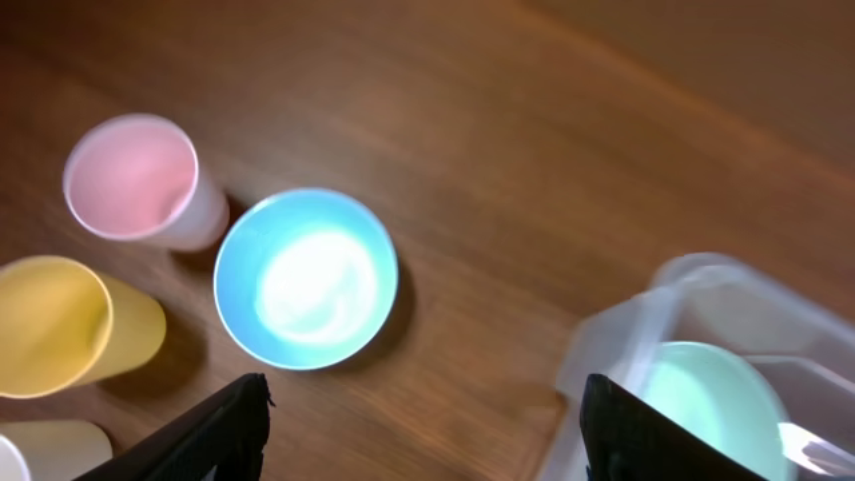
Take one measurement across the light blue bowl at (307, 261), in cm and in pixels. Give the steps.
True size ≈ 12.3 cm
Edges: (214, 279), (397, 279)
Size in pixels = 397 - 214 = 183 px
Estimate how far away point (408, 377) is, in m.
0.323
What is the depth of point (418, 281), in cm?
34.2
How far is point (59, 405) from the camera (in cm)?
30.2
